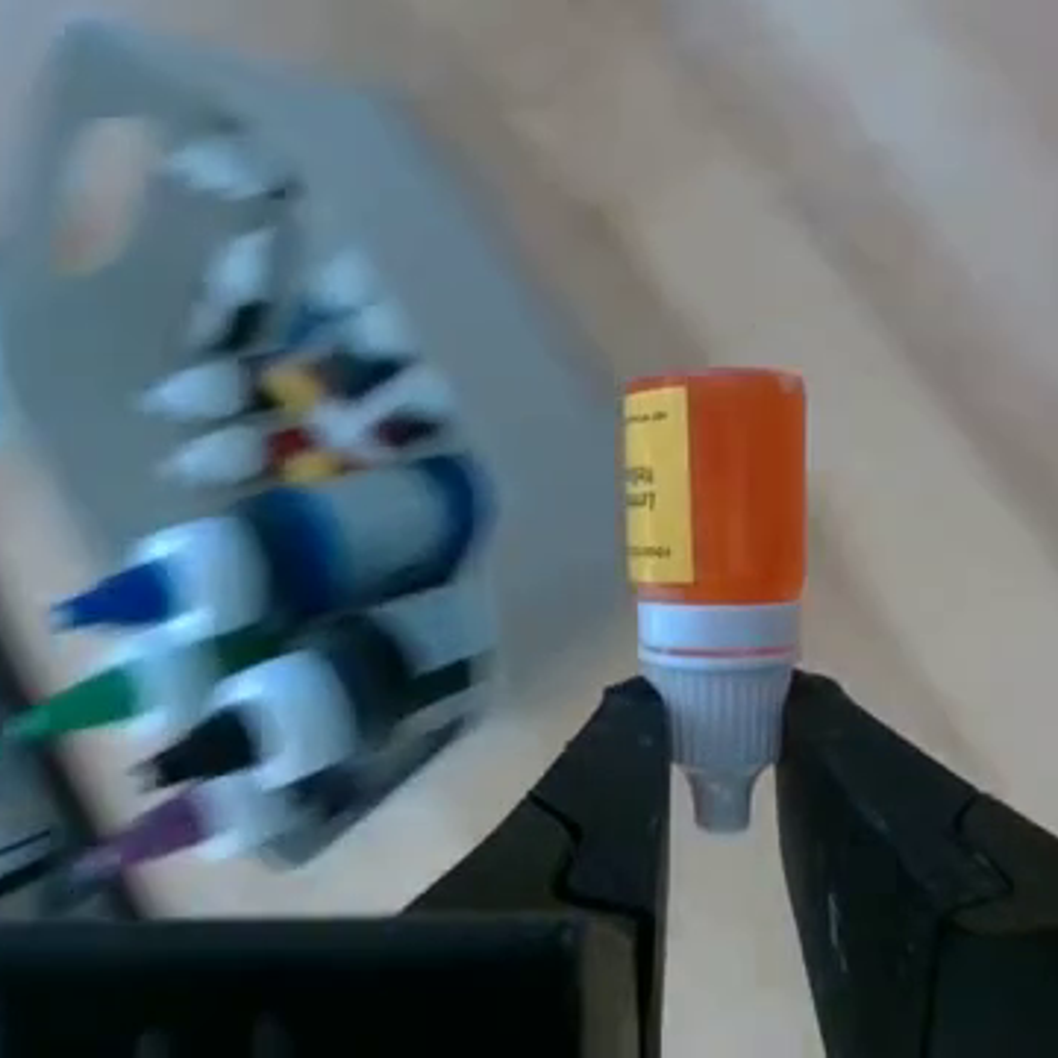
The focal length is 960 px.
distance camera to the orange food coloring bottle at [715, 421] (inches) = 3.6
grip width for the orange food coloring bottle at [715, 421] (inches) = 0.6
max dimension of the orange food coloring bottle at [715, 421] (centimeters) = 4.7
